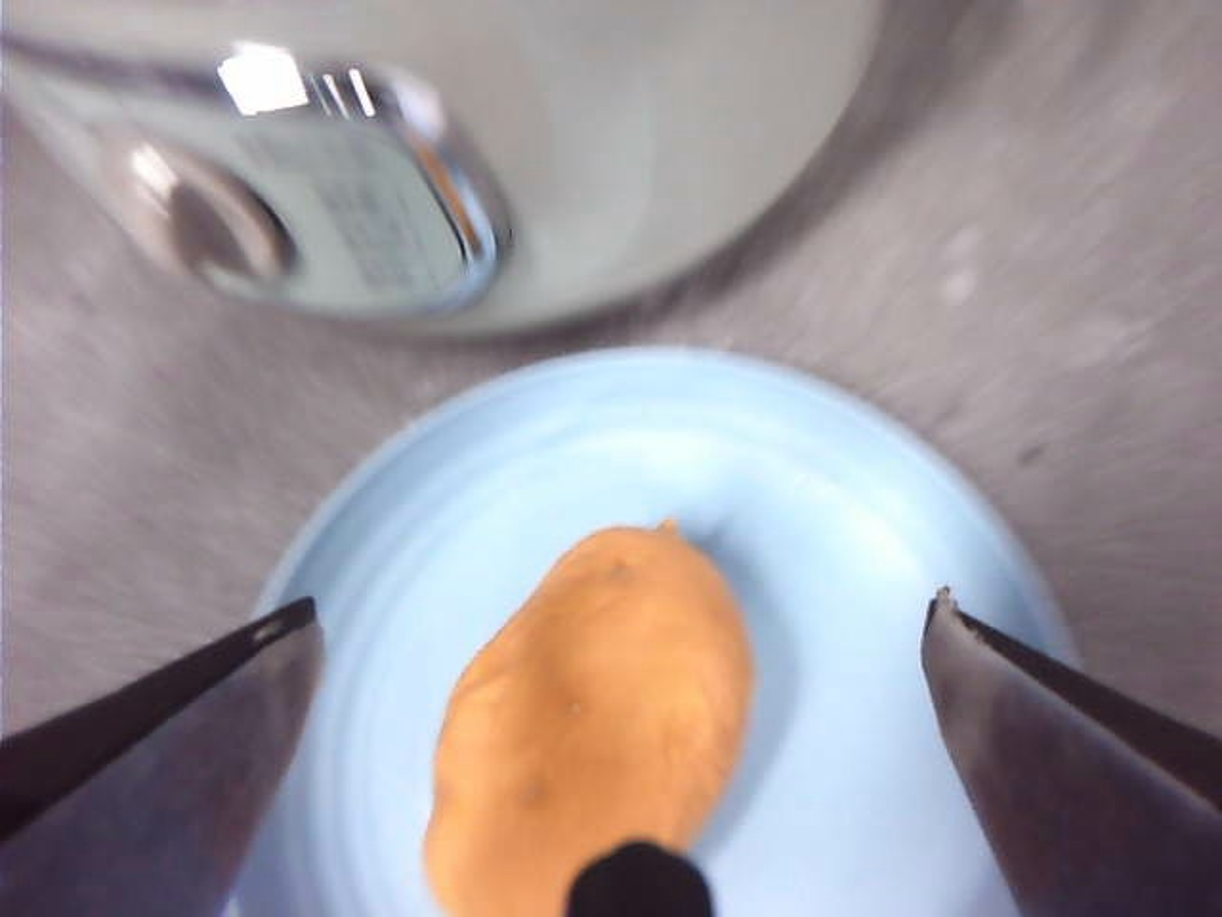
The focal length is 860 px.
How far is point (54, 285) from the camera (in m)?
0.293
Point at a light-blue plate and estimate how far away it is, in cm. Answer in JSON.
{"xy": [833, 520], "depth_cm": 23.4}
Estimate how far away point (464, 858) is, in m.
0.168
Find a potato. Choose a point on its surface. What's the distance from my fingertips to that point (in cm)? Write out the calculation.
Where the fingertips would meet: at (625, 622), depth ≈ 13.4 cm
Potato: at (596, 725), depth ≈ 16.9 cm
Forward = object depth - fingertip depth = 16.9 - 13.4 = 3.5 cm
Right of the fingertips ≈ -0.6 cm
Down from the fingertips ≈ 2.7 cm
Total distance = sqrt(forward^2 + right^2 + down^2) = sqrt(3.5^2 + (-0.6)^2 + 2.7^2) = 4.5 cm
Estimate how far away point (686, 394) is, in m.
0.240
